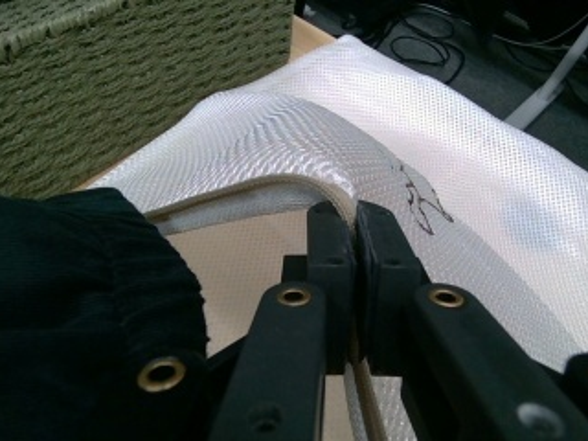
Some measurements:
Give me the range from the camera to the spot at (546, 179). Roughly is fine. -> About 326 millimetres.
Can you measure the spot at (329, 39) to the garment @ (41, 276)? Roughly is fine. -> About 403 millimetres.
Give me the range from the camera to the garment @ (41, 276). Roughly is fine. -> About 96 millimetres.
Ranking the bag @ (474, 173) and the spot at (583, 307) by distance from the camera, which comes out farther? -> The bag @ (474, 173).
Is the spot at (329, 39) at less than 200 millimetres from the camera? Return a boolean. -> False
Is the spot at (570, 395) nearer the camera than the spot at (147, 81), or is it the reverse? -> The spot at (570, 395).
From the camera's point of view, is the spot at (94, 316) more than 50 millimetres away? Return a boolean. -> True
